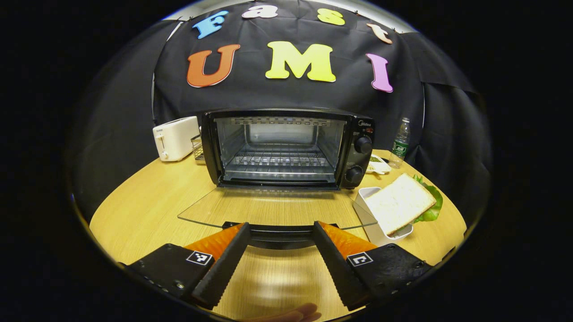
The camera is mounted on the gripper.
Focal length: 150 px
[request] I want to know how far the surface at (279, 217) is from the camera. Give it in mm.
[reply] The surface at (279, 217) sits about 254 mm away.
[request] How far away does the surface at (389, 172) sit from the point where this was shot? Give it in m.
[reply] I'd estimate 0.406 m.
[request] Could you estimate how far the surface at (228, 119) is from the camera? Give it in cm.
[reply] 23.3 cm or so.
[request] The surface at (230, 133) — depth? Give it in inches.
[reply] It's about 13.4 in away.
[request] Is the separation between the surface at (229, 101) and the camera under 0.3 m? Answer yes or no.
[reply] no
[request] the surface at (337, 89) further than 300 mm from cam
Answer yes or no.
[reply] yes
